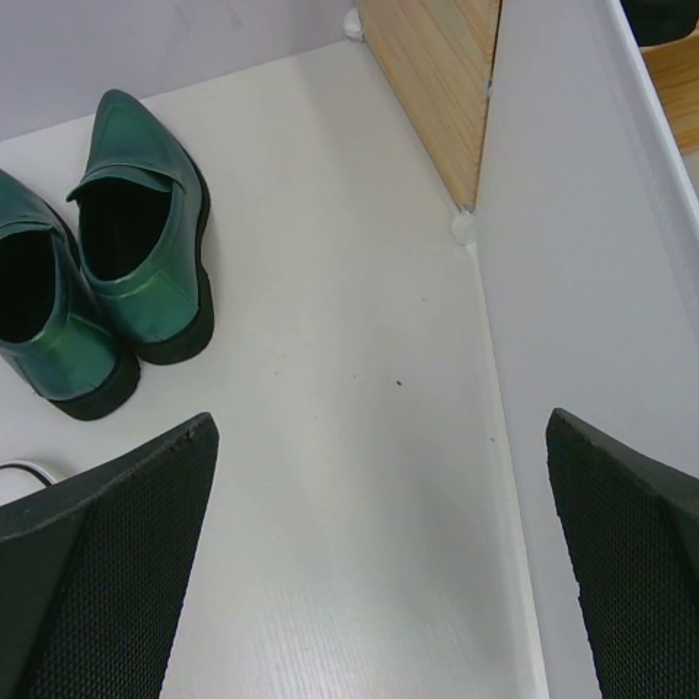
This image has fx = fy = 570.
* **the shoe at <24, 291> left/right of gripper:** left
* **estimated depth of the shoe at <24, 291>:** 452 mm
